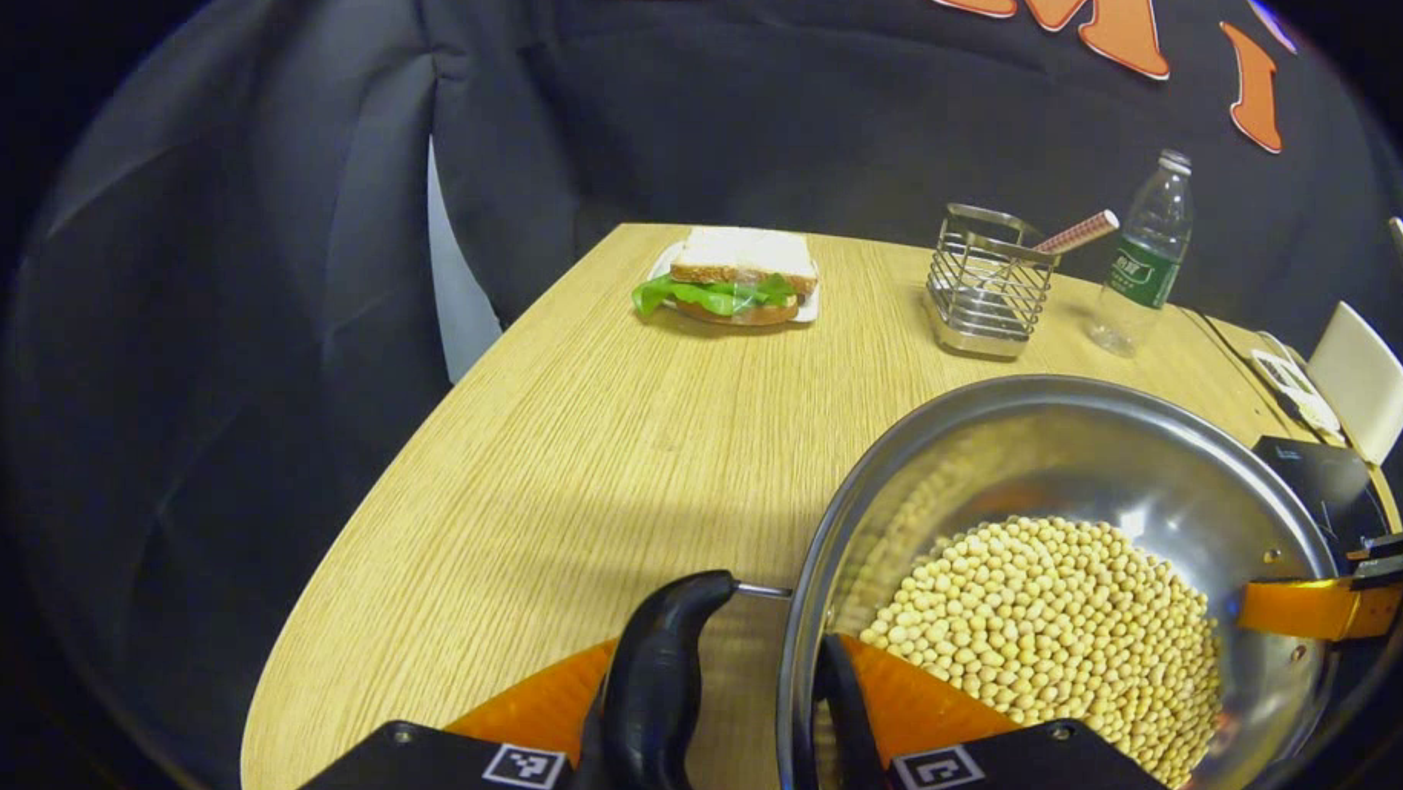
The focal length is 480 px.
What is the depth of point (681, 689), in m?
0.091
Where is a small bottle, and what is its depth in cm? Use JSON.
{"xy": [1126, 298], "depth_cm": 30.6}
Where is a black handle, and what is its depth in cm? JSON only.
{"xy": [655, 661], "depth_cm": 9.6}
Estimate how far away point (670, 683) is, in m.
0.091
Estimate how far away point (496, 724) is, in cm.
6.8
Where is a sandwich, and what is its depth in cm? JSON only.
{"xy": [736, 278], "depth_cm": 31.1}
